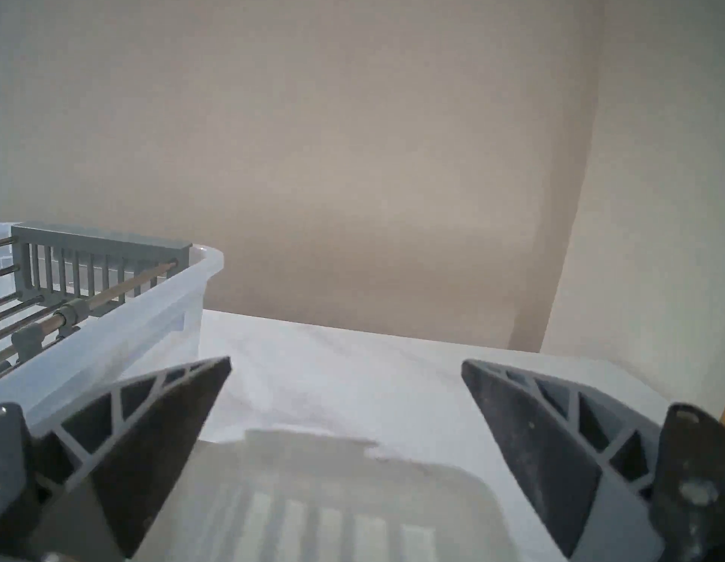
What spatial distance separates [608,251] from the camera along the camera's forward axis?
902 millimetres

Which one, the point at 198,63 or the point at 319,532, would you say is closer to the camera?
the point at 319,532

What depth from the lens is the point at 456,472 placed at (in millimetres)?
439

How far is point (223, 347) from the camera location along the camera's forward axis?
0.653 m

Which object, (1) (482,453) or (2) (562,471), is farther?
(1) (482,453)

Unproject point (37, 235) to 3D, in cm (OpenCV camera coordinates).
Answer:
(-35.6, -4.7, 34.8)

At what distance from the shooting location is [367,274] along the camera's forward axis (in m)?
1.046

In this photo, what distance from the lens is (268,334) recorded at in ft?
2.415

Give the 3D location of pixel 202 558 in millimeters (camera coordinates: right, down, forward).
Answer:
(-136, 241, 283)

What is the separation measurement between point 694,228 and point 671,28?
469mm

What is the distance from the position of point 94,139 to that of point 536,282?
132.8cm

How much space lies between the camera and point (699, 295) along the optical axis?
25.11 inches

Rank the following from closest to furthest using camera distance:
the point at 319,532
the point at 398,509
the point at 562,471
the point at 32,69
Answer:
the point at 562,471
the point at 319,532
the point at 398,509
the point at 32,69

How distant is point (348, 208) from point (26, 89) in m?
0.992

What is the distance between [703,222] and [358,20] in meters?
0.905

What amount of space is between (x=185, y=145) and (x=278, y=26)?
38.9cm

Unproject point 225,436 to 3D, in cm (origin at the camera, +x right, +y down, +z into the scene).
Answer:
(-16.8, 19.3, 43.9)

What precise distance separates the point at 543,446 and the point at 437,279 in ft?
3.292

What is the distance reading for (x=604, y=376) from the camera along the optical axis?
0.762 m

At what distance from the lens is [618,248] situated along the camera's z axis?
34.05 inches

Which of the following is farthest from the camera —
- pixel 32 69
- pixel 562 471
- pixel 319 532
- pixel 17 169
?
pixel 17 169

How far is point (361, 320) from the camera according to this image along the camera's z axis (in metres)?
1.086

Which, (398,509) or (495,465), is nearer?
(398,509)
